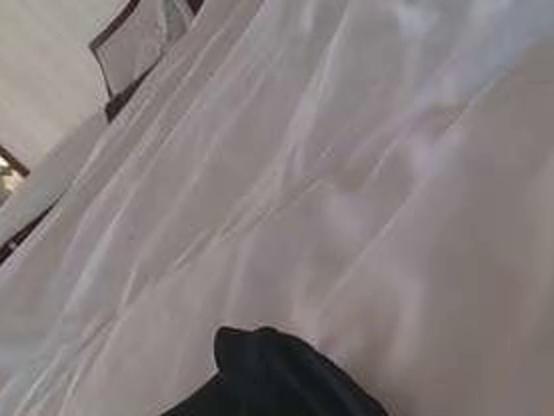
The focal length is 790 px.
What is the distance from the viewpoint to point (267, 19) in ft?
2.684

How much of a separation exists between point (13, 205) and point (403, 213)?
145.87 inches

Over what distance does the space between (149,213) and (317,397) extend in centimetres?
39.8

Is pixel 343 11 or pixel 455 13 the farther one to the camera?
pixel 343 11

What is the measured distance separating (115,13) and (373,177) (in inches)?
146.20

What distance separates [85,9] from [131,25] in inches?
13.25

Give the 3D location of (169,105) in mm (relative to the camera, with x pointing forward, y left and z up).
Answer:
(897, 116, 110)

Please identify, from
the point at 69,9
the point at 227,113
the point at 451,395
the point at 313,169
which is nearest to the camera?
the point at 451,395

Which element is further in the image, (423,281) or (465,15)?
(465,15)

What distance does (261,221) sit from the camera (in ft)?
1.390

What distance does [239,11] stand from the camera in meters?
1.084

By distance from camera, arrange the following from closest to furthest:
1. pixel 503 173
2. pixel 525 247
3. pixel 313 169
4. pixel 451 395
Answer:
pixel 451 395 → pixel 525 247 → pixel 503 173 → pixel 313 169

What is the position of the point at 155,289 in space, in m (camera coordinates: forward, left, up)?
(0.486, 0.074, -0.050)

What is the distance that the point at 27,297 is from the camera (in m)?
0.685

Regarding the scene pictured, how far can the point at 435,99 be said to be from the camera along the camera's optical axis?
15.88 inches

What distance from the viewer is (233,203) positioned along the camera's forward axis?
526 mm

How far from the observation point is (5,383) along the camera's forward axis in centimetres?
58.9

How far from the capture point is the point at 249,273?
14.71 inches

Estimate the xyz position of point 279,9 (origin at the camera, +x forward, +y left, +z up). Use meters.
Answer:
(0.804, -0.004, 0.194)

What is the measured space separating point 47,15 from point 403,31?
374.5 cm

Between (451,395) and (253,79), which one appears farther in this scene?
(253,79)

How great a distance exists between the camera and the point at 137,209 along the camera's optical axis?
0.646 m

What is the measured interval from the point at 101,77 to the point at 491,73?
3884mm
